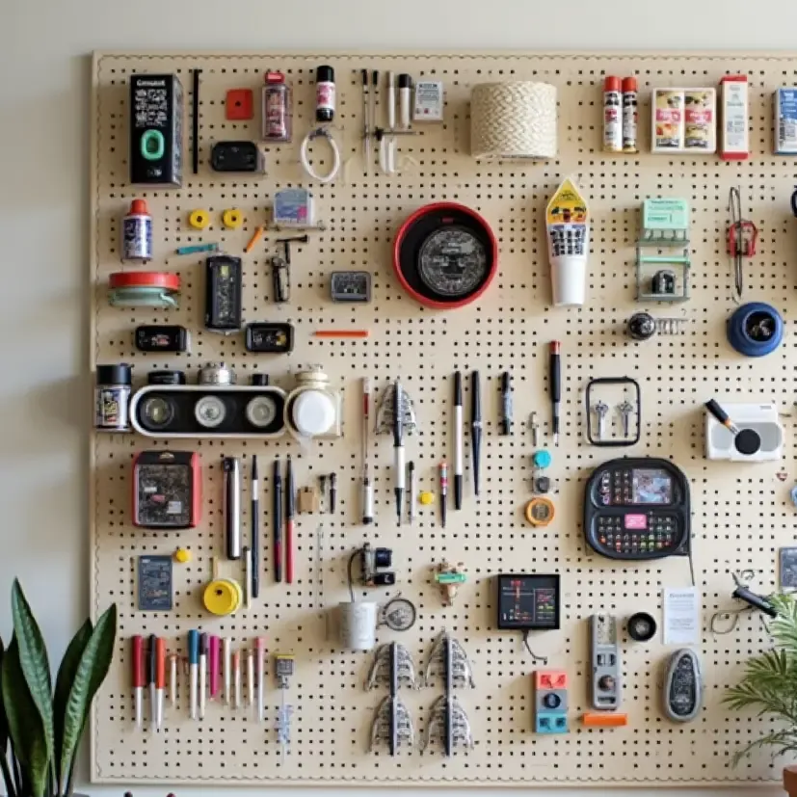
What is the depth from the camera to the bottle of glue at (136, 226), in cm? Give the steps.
Opposite edges: (136, 198), (136, 262)
Actual span across the line of sight: about 11.7 cm
Span in the image = 262 - 198 = 64 px
Focal length: about 1360 px
Distance from the camera = focal length * actual span / span in the image = 1360 * 11.7 / 64 = 248.6 cm
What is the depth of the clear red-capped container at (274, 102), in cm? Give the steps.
Opposite edges: (276, 70), (276, 142)
Actual span across the line of sight: about 13.2 cm
Span in the image = 142 - 70 = 72 px
Distance from the camera = focal length * actual span / span in the image = 1360 * 13.2 / 72 = 249.3 cm
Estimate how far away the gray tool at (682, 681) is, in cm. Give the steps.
Opposite edges: (682, 648), (682, 723)
Actual span across the line of sight: about 13.8 cm
Span in the image = 723 - 648 = 75 px
Distance from the camera = focal length * actual span / span in the image = 1360 * 13.8 / 75 = 250.2 cm
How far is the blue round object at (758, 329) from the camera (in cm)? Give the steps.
Opposite edges: (726, 328), (784, 328)
Actual span across the line of sight: about 10.7 cm
Span in the image = 784 - 726 = 58 px
Distance from the camera = focal length * actual span / span in the image = 1360 * 10.7 / 58 = 250.9 cm
